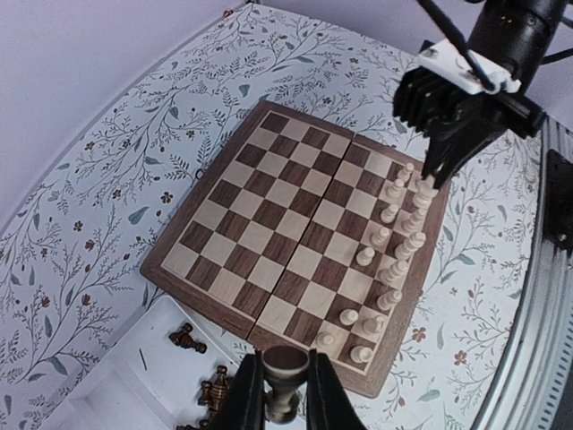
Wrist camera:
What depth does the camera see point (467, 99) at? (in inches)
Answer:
4.8
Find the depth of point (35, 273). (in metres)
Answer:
0.330
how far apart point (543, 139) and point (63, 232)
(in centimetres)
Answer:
83.6
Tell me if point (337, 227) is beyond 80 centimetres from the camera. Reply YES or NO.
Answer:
NO
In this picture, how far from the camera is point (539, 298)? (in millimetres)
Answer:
305
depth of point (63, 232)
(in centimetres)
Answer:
35.8
